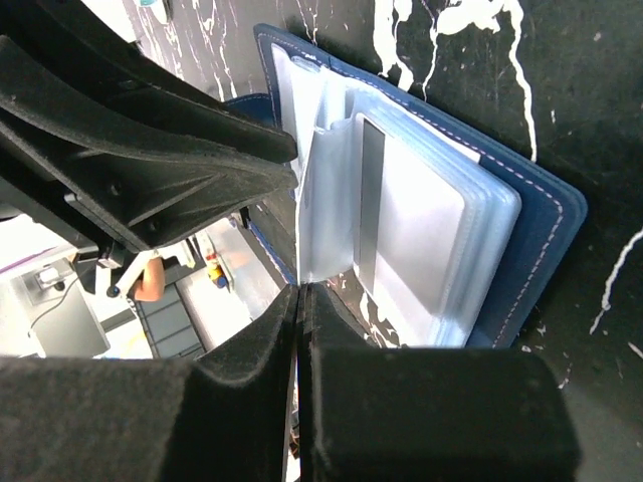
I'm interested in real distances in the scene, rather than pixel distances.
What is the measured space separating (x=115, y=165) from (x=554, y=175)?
0.157 meters

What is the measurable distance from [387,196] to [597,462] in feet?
0.345

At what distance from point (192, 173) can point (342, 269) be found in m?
0.080

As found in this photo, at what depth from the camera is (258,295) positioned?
1.979 feet

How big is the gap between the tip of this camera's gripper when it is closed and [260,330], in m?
0.056

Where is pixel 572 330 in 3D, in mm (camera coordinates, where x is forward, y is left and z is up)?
(106, -68, -23)

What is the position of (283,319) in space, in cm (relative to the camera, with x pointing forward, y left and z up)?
(10.2, 1.0, -1.9)

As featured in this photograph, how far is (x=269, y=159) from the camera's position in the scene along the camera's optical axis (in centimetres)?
19.7

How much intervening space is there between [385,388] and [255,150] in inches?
6.86

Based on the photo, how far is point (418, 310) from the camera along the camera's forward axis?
142 mm

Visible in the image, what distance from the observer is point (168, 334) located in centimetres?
248.0

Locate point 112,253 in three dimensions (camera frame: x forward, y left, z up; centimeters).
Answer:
(18.0, 9.6, -0.4)

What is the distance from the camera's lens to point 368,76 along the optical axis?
132 mm

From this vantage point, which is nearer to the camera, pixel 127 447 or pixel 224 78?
pixel 127 447

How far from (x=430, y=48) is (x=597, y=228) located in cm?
6.3

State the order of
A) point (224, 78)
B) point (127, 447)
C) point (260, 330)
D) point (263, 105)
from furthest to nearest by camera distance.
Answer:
point (224, 78)
point (263, 105)
point (260, 330)
point (127, 447)

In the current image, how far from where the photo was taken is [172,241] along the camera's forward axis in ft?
0.633

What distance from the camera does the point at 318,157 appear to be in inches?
5.55

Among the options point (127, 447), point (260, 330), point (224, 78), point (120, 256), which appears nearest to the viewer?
point (127, 447)

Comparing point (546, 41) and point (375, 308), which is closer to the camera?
point (546, 41)

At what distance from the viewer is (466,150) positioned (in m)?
0.106

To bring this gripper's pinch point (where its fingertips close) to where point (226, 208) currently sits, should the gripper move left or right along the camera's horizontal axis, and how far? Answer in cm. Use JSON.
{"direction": "left", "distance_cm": 3.9}

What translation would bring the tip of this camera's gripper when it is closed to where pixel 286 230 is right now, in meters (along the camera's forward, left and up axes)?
(0.164, 0.020, 0.028)

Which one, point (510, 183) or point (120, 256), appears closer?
point (510, 183)

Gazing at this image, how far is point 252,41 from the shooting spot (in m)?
0.212

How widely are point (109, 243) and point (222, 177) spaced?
2.44 inches

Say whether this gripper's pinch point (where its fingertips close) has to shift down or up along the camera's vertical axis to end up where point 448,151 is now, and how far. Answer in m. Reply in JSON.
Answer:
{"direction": "up", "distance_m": 0.043}
